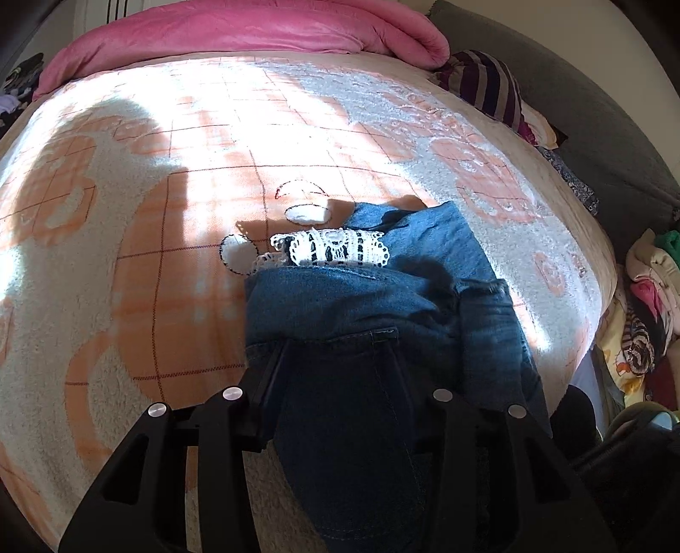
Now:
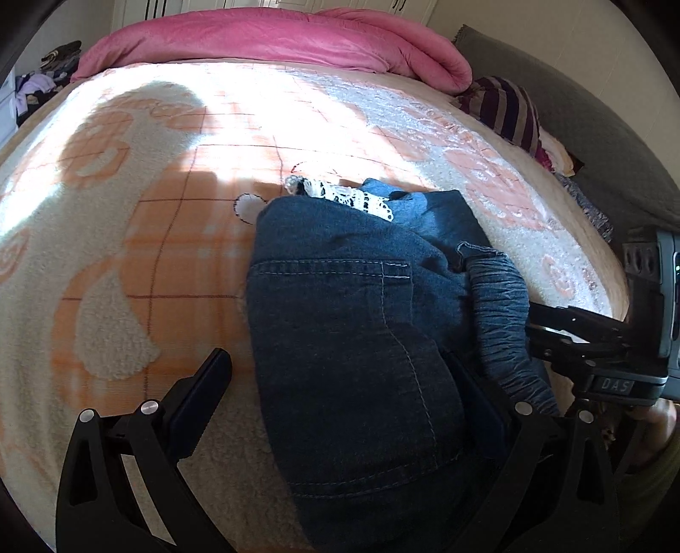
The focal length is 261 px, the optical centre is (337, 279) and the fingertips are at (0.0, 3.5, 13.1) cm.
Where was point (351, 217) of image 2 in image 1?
[342, 282]
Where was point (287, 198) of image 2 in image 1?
[274, 270]
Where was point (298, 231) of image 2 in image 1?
[290, 309]
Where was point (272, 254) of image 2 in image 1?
[271, 337]
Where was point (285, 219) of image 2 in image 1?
[275, 296]
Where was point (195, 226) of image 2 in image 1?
[183, 285]
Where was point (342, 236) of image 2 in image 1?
[334, 306]
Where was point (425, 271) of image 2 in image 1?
[416, 327]
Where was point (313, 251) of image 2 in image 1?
[308, 331]
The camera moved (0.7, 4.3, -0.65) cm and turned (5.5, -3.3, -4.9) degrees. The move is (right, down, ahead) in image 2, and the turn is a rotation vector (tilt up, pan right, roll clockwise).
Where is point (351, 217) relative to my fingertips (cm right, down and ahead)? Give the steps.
Match in image 1: (342, 282)
Lens distortion: small
Corrected for the turn = (342, 282) rotated by (-5.5, 3.3, 4.9) degrees = (356, 308)
Shift in y = 308 - 217 = 91 px
Pixels from centre = 308 - 279 = 29 px
Depth = (focal length · move down - pixels from centre · move ahead) / shift = (261 · 4.3 - 29 · (-0.65)) / 91 = (1122.3 - (-18.85)) / 91 = 1141.15 / 91 = 12.5 cm
Right of the camera = (x - centre x) · depth / focal length = (351 - 337) · 12.5 / 261 = 0.7 cm
Down from the camera = (y - centre y) · depth / focal length = (217 - 279) · 12.5 / 261 = -3.0 cm
From the fingertips = (right, down, depth) - fingertips = (0.7, -3.0, 12.5) - (0.0, 3.5, 13.1) = (0.7, -6.5, -0.6) cm
Is that point where the fingertips would close? no
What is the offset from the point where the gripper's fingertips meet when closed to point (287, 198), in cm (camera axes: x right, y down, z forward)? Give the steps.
Match in image 1: (274, 270)
Lens distortion: small
Corrected for the turn = (274, 270) rotated by (-5.5, 3.3, 4.9) degrees = (290, 290)
Shift in y = 290 - 198 = 92 px
Pixels from centre = 290 - 279 = 11 px
Depth = (focal length · move down - pixels from centre · move ahead) / shift = (261 · 4.3 - 11 · (-0.65)) / 92 = (1122.3 - (-7.15)) / 92 = 1129.45 / 92 = 12.3 cm
Right of the camera ≈ -2.5 cm
Down from the camera ≈ -4.0 cm
From the fingertips = (right, down, depth) - fingertips = (-2.5, -4.0, 12.3) - (0.0, 3.5, 13.1) = (-2.5, -7.5, -0.8) cm
Is that point where the fingertips would close? no
